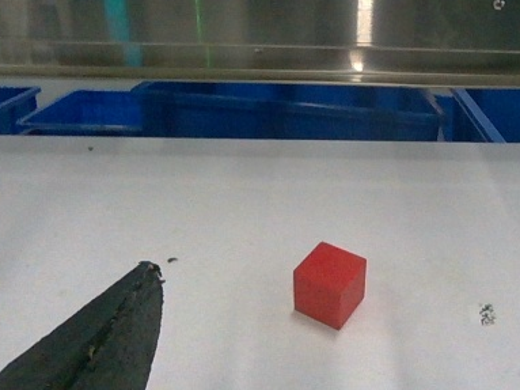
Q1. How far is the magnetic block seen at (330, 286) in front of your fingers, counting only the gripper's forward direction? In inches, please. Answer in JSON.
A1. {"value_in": 6.8}

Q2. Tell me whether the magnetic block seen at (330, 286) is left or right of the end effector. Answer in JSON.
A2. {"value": "left"}

